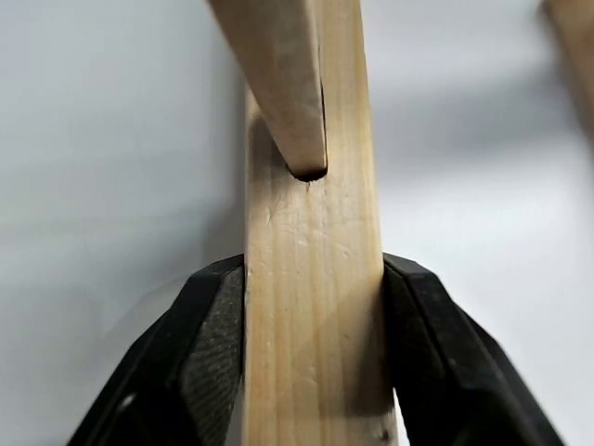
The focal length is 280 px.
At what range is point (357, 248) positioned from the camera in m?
0.080

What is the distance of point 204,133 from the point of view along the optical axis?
4.32 inches

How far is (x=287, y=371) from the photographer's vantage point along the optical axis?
74 mm

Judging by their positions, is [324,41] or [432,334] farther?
[324,41]

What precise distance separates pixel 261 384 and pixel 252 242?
0.125ft

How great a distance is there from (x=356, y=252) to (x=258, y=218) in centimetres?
3.0

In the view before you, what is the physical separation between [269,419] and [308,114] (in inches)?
2.90

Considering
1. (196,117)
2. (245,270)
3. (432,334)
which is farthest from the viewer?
(196,117)

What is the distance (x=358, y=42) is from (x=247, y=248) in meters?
0.078

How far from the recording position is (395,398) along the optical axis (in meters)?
0.081

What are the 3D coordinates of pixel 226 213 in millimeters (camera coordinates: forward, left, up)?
(103, 29, 10)

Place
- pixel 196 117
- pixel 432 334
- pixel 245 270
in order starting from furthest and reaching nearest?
pixel 196 117 → pixel 245 270 → pixel 432 334

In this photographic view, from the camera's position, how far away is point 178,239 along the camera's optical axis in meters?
0.100

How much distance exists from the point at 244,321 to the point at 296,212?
0.034 meters

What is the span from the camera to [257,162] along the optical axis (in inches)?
3.39

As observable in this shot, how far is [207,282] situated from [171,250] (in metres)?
0.037

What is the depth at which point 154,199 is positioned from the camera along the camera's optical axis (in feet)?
0.340

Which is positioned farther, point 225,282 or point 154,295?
point 154,295

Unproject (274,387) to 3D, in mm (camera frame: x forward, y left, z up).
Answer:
(74, 8, -38)

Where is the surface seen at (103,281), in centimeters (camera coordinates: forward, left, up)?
(9.6, 6.9, -1.4)

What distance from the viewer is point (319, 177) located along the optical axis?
0.084 m

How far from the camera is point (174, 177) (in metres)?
0.106
